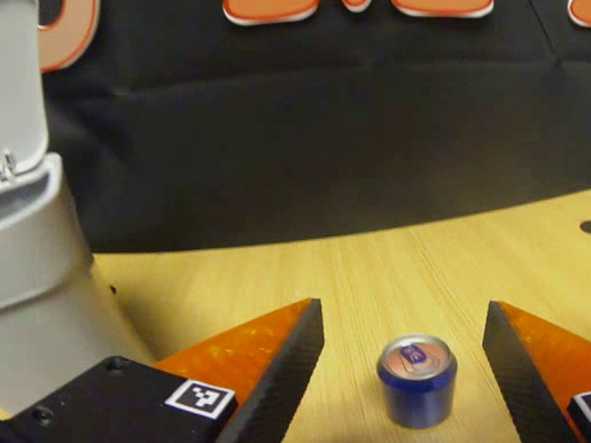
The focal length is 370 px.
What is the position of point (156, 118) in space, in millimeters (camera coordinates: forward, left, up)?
(517, 220, 162)

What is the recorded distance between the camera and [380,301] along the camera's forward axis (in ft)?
1.64

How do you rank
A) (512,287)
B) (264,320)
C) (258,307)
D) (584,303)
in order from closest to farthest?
(264,320) < (584,303) < (512,287) < (258,307)

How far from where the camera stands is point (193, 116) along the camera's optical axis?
512 millimetres

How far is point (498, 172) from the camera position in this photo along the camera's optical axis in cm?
54.7

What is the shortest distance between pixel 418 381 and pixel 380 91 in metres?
0.42

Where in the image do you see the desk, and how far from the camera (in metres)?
(472, 265), 0.515 metres

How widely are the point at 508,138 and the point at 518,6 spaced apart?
0.813ft

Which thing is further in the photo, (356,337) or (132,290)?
(132,290)

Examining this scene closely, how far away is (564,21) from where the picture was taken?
1.196 ft

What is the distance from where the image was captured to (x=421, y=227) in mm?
634

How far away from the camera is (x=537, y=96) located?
457 mm

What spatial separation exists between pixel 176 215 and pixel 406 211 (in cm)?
40.1

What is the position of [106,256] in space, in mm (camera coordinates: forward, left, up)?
(699, 401, -98)

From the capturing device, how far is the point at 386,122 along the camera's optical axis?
503mm

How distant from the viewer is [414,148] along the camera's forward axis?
0.53 m

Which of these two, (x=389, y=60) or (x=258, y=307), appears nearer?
(x=389, y=60)

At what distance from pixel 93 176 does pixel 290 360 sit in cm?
61.2
